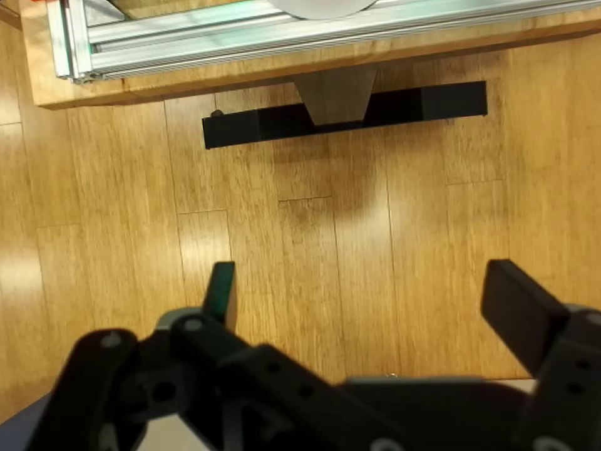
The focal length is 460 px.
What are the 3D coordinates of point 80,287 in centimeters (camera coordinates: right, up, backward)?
(-64.1, -18.0, -130.1)

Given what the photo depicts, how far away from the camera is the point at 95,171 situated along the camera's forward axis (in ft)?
4.16

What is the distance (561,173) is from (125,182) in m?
1.14

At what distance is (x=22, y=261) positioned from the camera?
1.31 metres

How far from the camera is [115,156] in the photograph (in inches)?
49.59

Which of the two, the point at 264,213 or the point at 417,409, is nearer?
the point at 417,409

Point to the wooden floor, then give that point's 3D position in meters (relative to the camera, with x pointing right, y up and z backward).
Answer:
(119,207), at (-0.511, 0.052, -1.271)

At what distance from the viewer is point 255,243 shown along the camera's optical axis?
1.26m

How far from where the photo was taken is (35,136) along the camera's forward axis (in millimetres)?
1275

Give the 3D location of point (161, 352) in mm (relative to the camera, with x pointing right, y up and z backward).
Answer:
(-34, -31, -111)

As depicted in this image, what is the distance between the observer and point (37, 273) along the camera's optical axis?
1.31m

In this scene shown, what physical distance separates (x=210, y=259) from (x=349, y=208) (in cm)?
40.8

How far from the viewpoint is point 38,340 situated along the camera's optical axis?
133.0 cm

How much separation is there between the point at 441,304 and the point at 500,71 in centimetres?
60.6

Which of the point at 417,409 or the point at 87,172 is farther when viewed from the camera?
the point at 87,172

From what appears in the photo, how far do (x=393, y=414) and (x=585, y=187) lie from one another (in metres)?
1.30

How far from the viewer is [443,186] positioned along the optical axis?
3.962 ft
